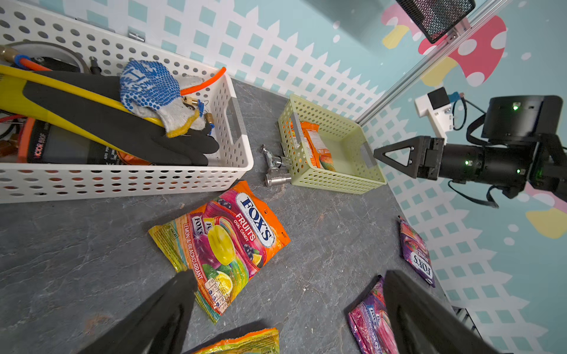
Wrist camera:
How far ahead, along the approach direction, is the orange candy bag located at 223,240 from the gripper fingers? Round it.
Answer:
15 centimeters
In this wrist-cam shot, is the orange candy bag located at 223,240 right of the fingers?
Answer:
no
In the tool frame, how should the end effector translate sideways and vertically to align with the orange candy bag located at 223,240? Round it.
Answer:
left by 9 centimeters; down by 12 centimeters
